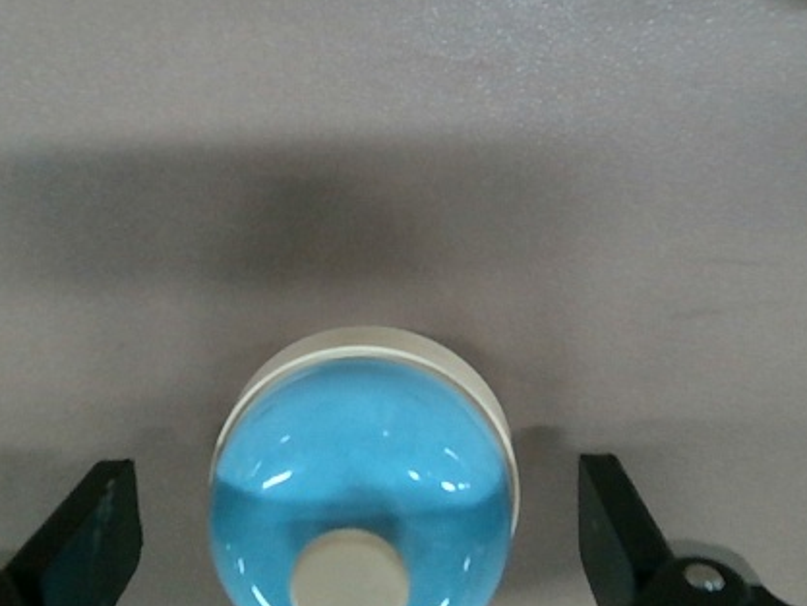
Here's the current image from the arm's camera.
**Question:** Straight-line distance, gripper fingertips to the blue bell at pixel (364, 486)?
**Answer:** about 1.6 inches

